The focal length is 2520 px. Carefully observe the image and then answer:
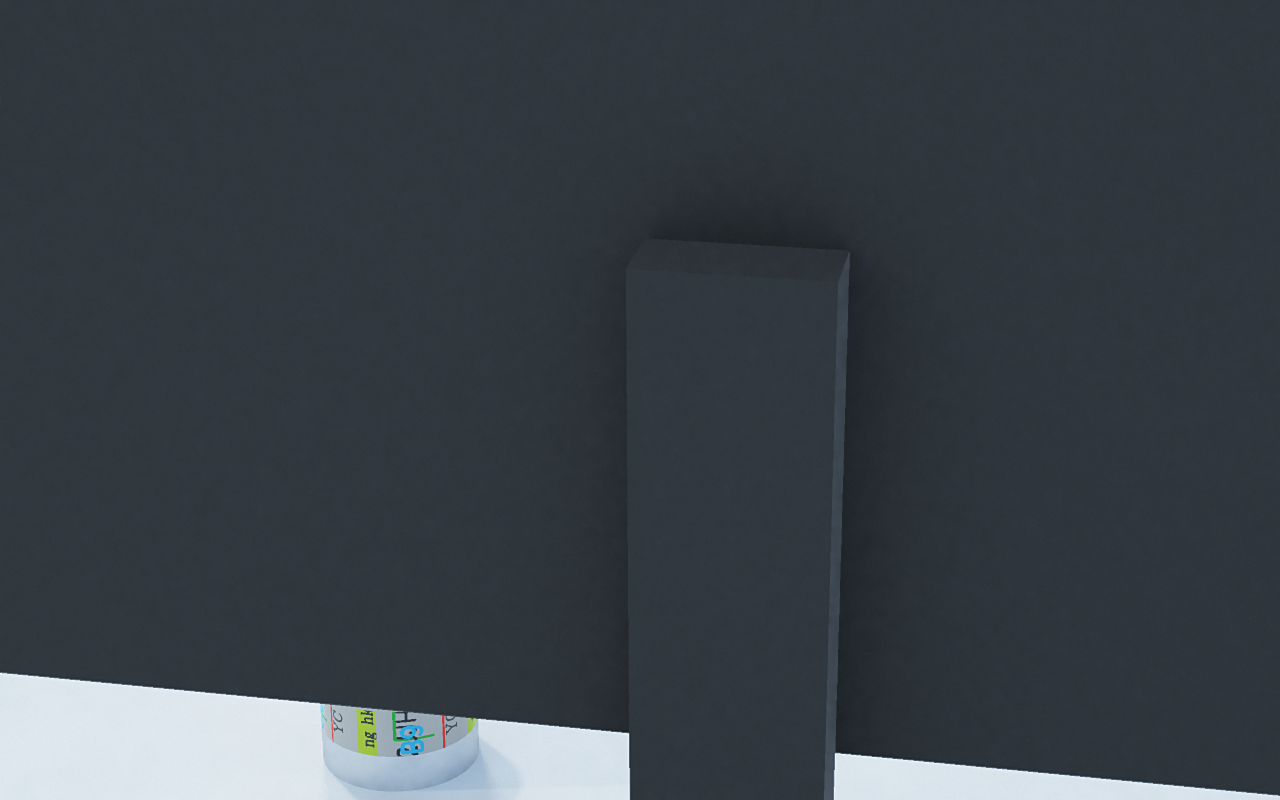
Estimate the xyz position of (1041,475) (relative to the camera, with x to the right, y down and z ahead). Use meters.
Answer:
(0.108, 0.020, 0.679)

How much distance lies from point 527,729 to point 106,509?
29.1 cm

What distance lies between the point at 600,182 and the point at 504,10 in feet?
0.171

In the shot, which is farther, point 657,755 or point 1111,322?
point 657,755

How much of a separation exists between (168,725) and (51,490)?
273mm

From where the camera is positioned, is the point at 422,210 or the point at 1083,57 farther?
the point at 422,210

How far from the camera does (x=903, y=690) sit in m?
0.711

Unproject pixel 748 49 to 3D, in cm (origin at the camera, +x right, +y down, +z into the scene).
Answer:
(2.8, -9.0, 65.0)

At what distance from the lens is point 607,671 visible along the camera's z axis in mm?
728

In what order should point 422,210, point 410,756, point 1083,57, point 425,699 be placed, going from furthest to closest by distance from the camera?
point 410,756 > point 425,699 > point 422,210 > point 1083,57

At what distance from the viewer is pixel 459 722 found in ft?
3.120

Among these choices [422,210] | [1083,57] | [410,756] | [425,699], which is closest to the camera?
[1083,57]

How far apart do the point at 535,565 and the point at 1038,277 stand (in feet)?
0.548

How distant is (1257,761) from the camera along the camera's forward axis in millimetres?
698

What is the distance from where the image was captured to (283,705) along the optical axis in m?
1.009

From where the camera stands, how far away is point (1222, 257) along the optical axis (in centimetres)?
64.7

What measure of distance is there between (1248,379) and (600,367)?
17.3cm

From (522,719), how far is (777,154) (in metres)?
0.190

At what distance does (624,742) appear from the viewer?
3.220ft

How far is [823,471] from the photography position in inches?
26.06

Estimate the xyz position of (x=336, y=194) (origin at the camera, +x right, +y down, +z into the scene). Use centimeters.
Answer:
(-8.3, -5.6, 68.8)

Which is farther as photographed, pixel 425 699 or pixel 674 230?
pixel 425 699

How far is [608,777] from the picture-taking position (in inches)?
37.68
